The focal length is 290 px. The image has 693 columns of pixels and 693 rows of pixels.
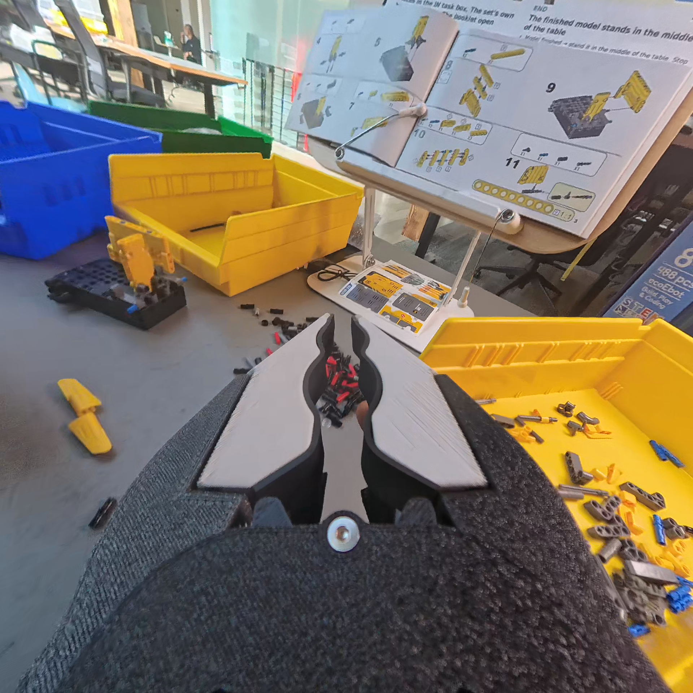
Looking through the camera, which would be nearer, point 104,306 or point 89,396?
point 89,396

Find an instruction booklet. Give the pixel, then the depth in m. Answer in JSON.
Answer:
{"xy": [525, 112], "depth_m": 0.256}

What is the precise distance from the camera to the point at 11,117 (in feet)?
1.442

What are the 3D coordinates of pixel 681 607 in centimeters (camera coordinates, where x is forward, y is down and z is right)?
(19.3, 17.4, 22.3)

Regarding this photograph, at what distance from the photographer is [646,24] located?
22.1 centimetres

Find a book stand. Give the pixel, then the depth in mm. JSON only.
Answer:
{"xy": [431, 195], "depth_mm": 284}

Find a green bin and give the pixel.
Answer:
[187,131]

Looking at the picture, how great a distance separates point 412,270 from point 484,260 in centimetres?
247.9

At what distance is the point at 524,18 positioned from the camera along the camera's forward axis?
25.4cm

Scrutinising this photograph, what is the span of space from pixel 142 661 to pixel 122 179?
490 mm

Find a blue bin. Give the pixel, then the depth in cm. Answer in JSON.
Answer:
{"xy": [56, 180], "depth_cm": 32.8}

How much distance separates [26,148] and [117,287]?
0.437 metres

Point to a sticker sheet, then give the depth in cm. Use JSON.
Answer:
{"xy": [397, 292], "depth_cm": 42.7}

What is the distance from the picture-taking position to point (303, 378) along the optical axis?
0.306 feet

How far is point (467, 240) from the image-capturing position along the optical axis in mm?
2979

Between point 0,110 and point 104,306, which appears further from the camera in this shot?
point 0,110

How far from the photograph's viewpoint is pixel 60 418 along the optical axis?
0.702 ft

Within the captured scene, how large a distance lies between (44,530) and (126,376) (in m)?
0.117

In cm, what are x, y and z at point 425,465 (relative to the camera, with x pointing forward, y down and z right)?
(6.8, 2.8, 1.8)

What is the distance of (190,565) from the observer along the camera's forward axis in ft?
0.156

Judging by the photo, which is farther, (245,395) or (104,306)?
(104,306)

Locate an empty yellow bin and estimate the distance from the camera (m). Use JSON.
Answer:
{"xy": [240, 232], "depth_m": 0.309}

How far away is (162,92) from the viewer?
10.342 ft
